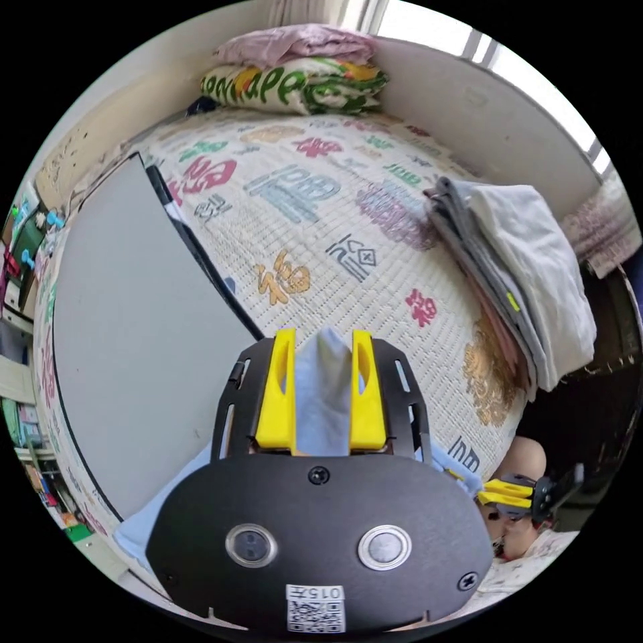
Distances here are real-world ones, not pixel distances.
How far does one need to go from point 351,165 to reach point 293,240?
41.6cm

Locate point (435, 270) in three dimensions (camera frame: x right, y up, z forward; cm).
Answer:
(26.3, 13.4, 38.5)

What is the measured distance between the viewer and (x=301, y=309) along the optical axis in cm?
31.8

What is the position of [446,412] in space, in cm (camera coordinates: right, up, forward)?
(23.8, -16.3, 29.8)

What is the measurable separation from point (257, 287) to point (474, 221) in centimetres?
52.6

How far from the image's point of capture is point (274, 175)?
42.7 cm

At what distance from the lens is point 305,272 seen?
0.342m

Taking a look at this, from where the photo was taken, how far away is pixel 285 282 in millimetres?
328

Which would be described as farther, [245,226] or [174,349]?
[245,226]

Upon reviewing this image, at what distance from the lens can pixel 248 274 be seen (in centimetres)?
31.5

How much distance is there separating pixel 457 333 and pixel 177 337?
1.781ft

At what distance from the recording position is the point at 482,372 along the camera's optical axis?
0.327m

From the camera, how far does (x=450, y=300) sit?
366 mm

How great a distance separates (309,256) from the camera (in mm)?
354

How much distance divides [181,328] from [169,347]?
4.1 centimetres

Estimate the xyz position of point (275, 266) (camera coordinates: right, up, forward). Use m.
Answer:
(-0.090, 0.115, 0.335)

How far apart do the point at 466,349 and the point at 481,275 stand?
194 mm

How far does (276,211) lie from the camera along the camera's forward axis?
381 mm

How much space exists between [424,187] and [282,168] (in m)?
0.496

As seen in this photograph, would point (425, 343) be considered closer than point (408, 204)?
Yes
